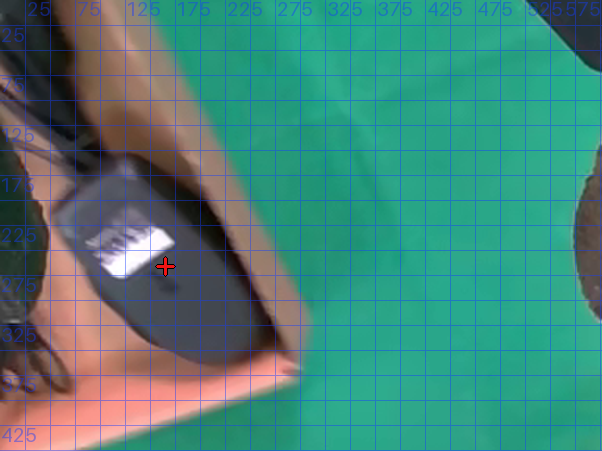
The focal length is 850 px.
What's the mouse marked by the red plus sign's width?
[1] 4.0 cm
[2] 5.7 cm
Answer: 2
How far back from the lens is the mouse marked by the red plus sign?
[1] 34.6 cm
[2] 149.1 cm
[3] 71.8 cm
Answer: 1
